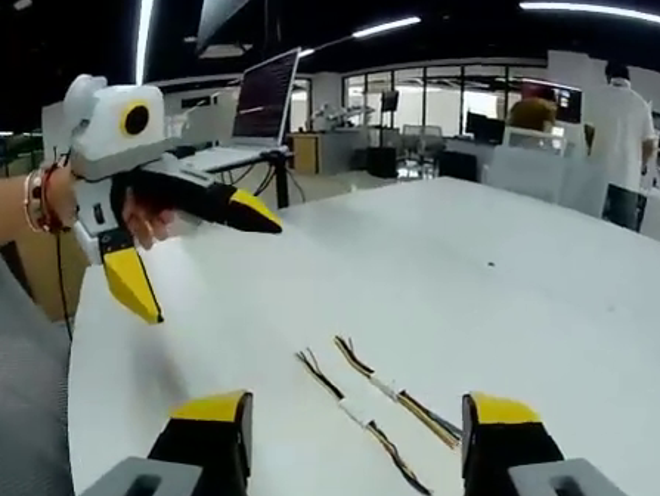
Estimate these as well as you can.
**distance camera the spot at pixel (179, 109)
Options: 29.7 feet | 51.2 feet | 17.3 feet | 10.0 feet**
17.3 feet

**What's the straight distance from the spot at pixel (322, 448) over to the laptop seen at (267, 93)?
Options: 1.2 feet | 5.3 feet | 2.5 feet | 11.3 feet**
2.5 feet

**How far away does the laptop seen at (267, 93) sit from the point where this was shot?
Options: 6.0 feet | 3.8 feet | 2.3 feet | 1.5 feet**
2.3 feet

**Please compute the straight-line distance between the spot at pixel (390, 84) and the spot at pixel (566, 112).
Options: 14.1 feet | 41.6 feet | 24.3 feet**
14.1 feet

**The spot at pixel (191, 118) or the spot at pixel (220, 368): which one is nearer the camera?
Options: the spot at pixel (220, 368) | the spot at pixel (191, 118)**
the spot at pixel (220, 368)

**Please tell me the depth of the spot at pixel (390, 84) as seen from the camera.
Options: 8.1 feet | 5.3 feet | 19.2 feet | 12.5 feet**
19.2 feet

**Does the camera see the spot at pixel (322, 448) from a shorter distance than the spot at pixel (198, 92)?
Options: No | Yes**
Yes

